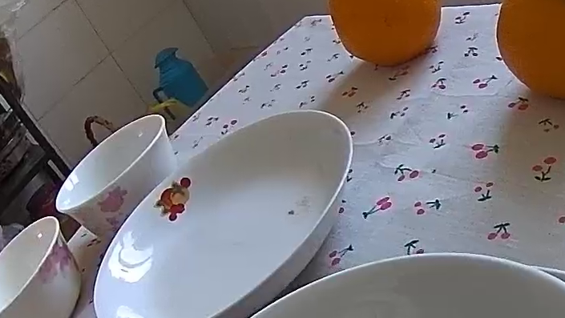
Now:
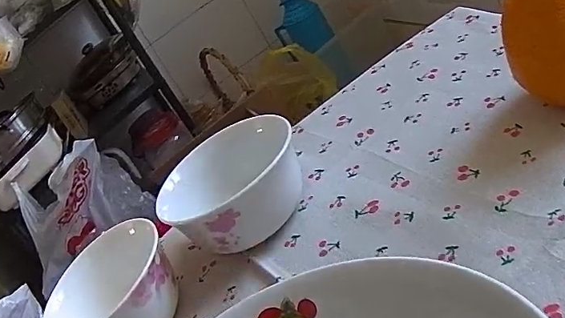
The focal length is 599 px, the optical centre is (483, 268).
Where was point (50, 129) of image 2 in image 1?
out of view
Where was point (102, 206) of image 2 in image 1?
hidden
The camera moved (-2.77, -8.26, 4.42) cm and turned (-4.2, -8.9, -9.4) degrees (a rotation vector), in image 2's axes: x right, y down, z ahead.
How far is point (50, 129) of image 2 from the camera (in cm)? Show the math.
In image 1: out of view, so can't triangulate
Depth by eye ≈ 114.8 cm
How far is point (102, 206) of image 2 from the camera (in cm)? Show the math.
In image 1: hidden, so can't triangulate
Depth by eye ≈ 113.8 cm
